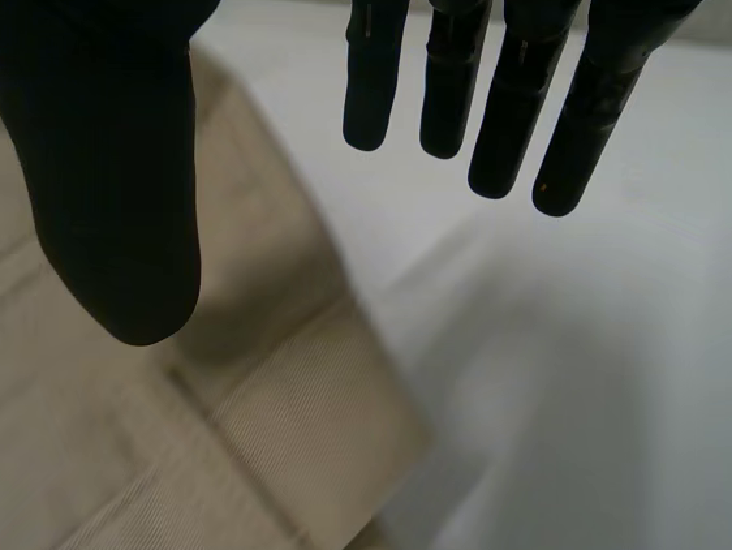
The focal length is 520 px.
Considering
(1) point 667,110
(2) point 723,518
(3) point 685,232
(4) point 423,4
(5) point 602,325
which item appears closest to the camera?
(2) point 723,518

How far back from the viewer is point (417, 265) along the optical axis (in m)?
0.250

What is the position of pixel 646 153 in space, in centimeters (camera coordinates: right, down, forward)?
(18.1, -7.9, 32.8)

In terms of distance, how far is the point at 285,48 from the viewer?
0.554m

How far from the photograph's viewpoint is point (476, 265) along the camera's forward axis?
246 mm

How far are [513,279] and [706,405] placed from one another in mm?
89

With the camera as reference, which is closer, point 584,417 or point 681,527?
point 681,527

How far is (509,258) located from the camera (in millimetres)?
247

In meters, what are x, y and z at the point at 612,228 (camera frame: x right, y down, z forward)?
(0.127, -0.024, 0.262)

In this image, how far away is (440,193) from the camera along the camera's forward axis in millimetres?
296

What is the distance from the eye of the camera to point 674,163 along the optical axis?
316 mm

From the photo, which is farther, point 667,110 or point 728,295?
point 667,110

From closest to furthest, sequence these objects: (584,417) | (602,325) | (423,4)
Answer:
(584,417) → (602,325) → (423,4)

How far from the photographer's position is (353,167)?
1.074ft

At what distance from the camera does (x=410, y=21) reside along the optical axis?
62.5 cm

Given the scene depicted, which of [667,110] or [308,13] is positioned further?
[308,13]

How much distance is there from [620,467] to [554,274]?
95 millimetres

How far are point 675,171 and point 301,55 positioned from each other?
378mm

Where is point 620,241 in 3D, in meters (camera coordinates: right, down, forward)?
(0.127, -0.017, 0.254)

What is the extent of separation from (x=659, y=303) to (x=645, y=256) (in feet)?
0.110

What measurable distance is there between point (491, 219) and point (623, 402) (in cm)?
12.0

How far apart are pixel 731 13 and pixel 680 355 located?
473 mm

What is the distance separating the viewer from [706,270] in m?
0.234
